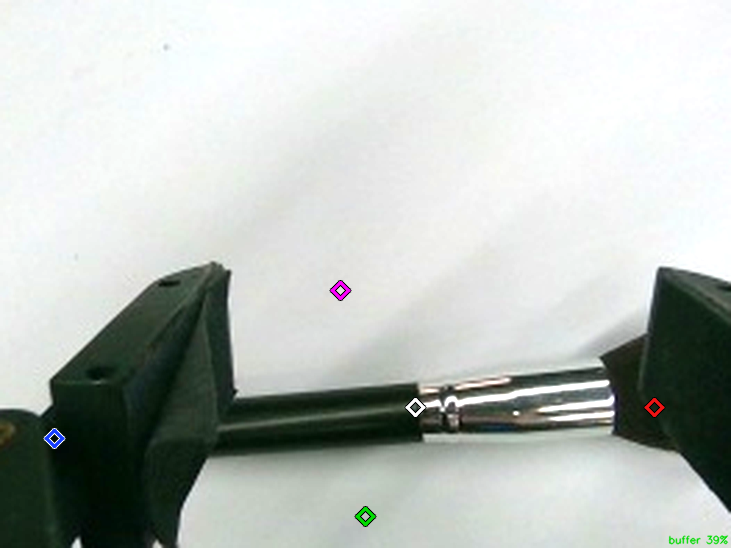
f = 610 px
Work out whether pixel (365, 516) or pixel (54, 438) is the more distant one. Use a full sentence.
Of the two, pixel (365, 516) and pixel (54, 438), the farther is pixel (365, 516).
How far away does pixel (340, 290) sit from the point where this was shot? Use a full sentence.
Pixel (340, 290) is at a depth of 18.9 centimeters.
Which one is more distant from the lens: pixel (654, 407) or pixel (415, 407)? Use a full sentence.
Given pixel (654, 407) and pixel (415, 407), the farther one from the lens is pixel (415, 407).
